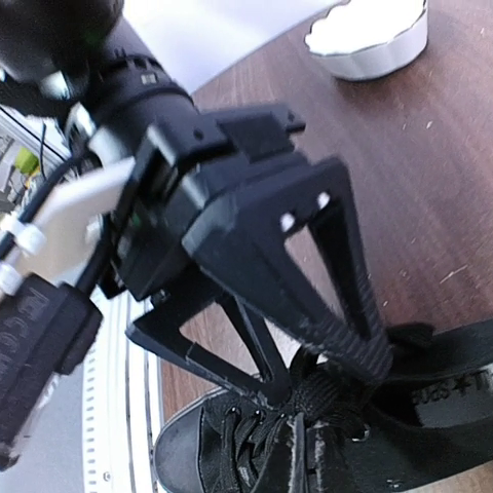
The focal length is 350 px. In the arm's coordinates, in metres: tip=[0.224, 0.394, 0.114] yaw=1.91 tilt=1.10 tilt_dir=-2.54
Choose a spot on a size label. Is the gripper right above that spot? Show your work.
Size label: at (460, 400)
Going straight down, the gripper lands at: (350, 436)
Offset right in the image ~ 0.042 m
Offset up in the image ~ 0.013 m
Image right, in the arm's axes = (cos(yaw), sin(yaw)) = (cos(1.91), sin(1.91)) = (-0.333, 0.943)
Image up, in the arm's axes = (-sin(yaw), cos(yaw)) = (-0.943, -0.333)
Move = offset right * image right + offset up * image up = 0.042 * (-0.333, 0.943) + 0.013 * (-0.943, -0.333) = (-0.026, 0.035) m
New position = tip + move = (0.224, 0.394) + (-0.026, 0.035) = (0.198, 0.429) m
Distance to move = sqrt((-0.026)**2 + 0.035**2) = 0.044 m
Lined up (within 0.02 m)? 0.044 >= 0.02, so no
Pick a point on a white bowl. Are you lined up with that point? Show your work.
White bowl: at (378, 61)
Going straight down, the gripper lands at: (350, 436)
Offset right in the image ~ 0.051 m
Offset up in the image ~ 0.300 m
Image right, in the arm's axes = (cos(yaw), sin(yaw)) = (cos(1.91), sin(1.91)) = (-0.333, 0.943)
Image up, in the arm's axes = (-sin(yaw), cos(yaw)) = (-0.943, -0.333)
Move = offset right * image right + offset up * image up = 0.051 * (-0.333, 0.943) + 0.300 * (-0.943, -0.333) = (-0.300, -0.052) m
New position = tip + move = (0.224, 0.394) + (-0.300, -0.052) = (-0.076, 0.342) m
Distance to move = sqrt((-0.300)**2 + (-0.052)**2) = 0.304 m
Lined up (within 0.02 m)? 0.304 >= 0.02, so no
